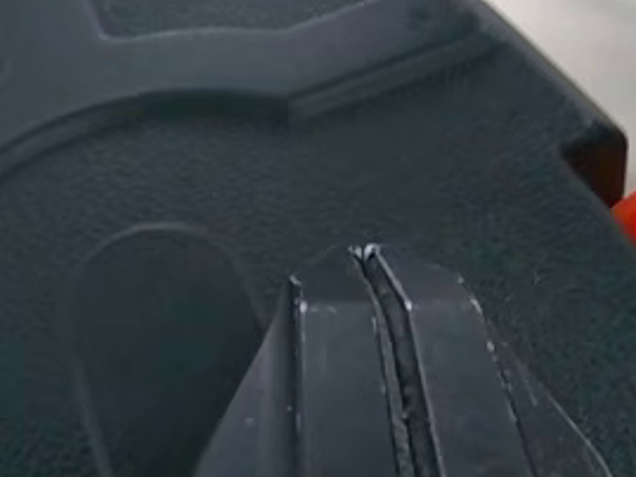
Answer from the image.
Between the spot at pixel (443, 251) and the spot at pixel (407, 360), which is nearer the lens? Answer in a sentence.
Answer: The spot at pixel (407, 360) is nearer.
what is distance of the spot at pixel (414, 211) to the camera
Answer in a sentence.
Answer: The depth is 117 mm.
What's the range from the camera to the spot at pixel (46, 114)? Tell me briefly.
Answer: Roughly 130 mm.
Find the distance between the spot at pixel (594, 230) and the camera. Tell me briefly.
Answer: 114 mm from the camera.
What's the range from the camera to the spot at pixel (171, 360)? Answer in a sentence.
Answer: I'd say 103 mm.
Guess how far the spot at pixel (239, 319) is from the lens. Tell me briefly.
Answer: 107 mm.
